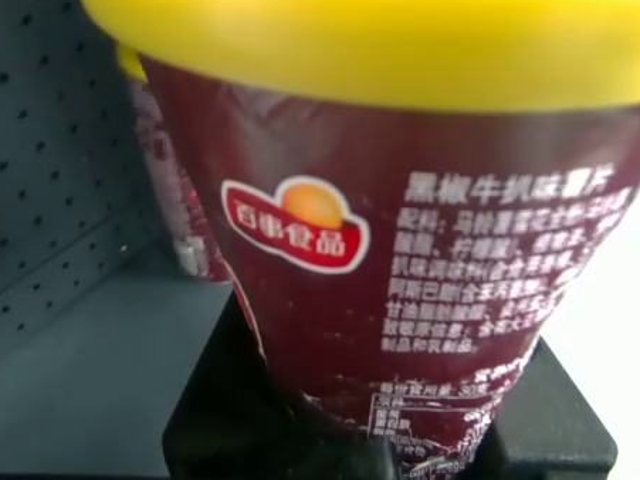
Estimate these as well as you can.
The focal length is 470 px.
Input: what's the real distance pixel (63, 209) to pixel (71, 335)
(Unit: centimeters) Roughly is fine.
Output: 11 centimeters
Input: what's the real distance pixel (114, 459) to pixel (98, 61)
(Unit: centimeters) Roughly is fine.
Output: 25 centimeters
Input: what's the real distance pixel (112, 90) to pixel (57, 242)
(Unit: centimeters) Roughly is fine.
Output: 11 centimeters
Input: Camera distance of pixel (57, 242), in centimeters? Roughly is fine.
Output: Roughly 31 centimeters from the viewpoint.
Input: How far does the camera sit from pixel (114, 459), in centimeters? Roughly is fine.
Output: The camera is 31 centimeters from pixel (114, 459).
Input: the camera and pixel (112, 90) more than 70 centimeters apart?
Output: No.
